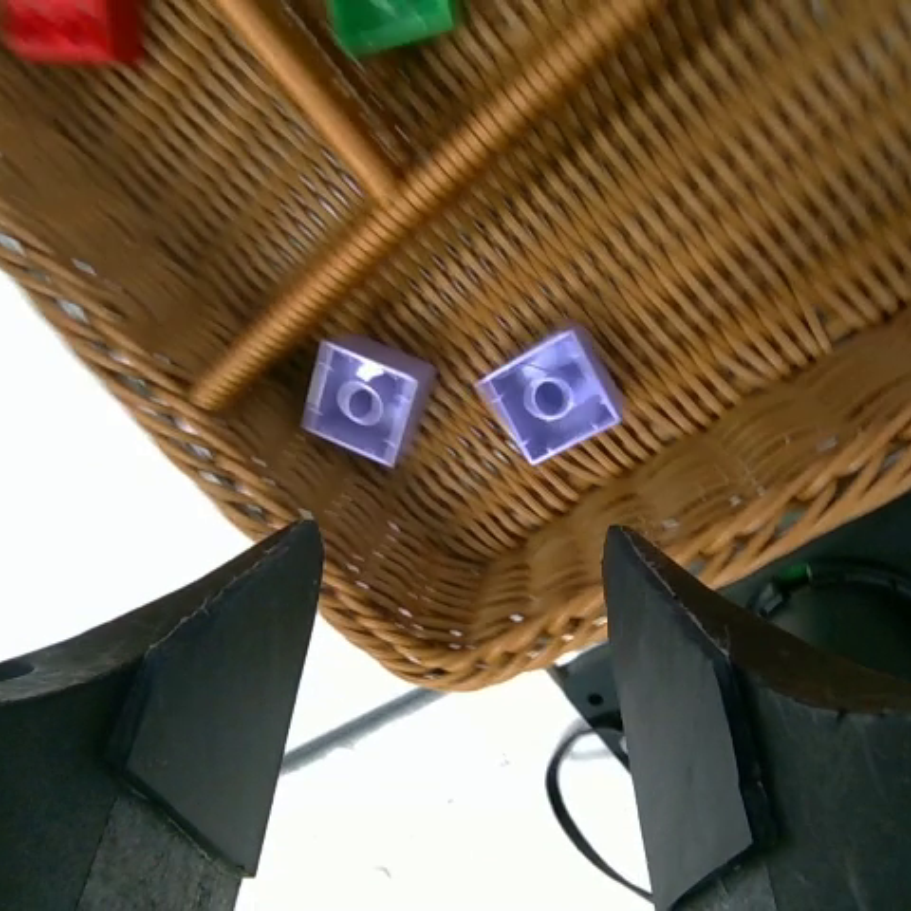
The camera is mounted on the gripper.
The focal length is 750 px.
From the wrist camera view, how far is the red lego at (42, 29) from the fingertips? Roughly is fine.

About 20 cm.

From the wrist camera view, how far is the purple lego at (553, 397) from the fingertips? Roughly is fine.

About 9 cm.

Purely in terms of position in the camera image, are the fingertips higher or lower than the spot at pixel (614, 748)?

Higher.

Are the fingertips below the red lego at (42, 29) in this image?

Yes.

